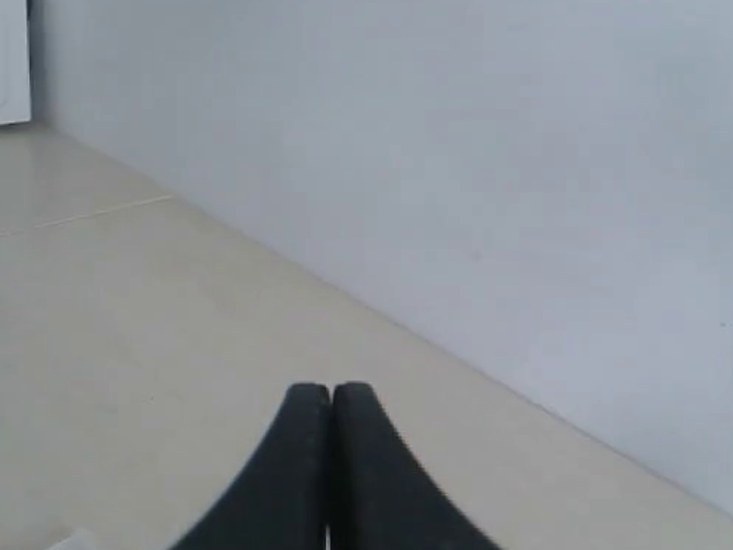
[request] Let me know whether the surface at column 393, row 310 is farther from the camera than 200 cm.
a. No b. Yes
[reply] a.
[request] the depth at the surface at column 189, row 236?
a. 98.7 cm b. 54.4 cm c. 16.5 cm d. 30.0 cm
[reply] a.
[request] Compare the depth of the surface at column 67, row 331 and the surface at column 272, row 263. Which is farther?
a. the surface at column 272, row 263 b. the surface at column 67, row 331
[reply] a.
[request] Find the real distance, not the image one, between the surface at column 351, row 159 and the surface at column 189, row 236.
a. 16.6 cm b. 46.8 cm c. 9.9 cm d. 27.9 cm
[reply] d.
